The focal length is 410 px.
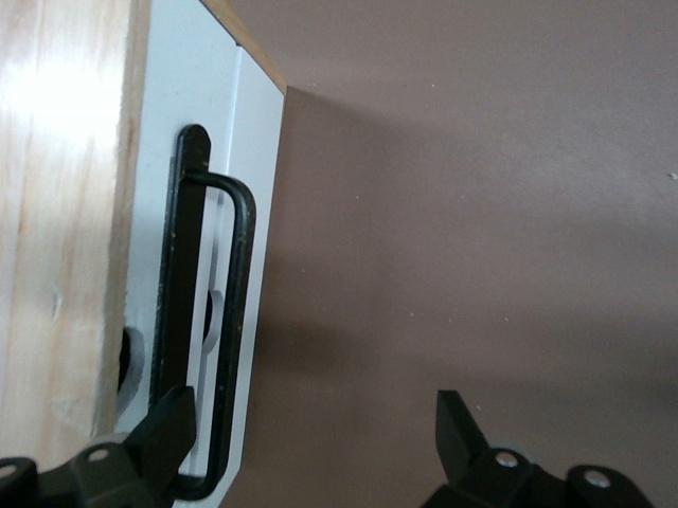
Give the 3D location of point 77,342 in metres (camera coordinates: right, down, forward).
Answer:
(-0.098, 0.031, 0.151)

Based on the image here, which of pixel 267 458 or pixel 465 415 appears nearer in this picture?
pixel 465 415

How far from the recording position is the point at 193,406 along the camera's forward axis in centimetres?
15.0

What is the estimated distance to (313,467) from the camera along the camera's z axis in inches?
14.50

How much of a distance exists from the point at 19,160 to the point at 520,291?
1.075 ft

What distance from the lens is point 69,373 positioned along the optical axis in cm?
15.3

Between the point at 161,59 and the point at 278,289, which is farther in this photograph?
the point at 278,289

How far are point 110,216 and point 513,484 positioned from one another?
0.151m

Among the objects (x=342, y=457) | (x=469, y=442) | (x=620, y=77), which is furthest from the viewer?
(x=342, y=457)

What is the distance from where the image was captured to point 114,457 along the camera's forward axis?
10.3 centimetres

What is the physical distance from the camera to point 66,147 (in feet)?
0.476

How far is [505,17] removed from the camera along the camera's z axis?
314 mm

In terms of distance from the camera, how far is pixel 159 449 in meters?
0.121

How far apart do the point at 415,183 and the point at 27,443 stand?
0.286 meters

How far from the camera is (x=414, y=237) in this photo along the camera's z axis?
0.338 m

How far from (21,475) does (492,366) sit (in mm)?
320

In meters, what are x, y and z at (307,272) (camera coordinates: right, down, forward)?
(-0.029, 0.012, 0.350)

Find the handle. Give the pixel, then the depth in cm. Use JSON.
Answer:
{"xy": [242, 297], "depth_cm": 20.3}
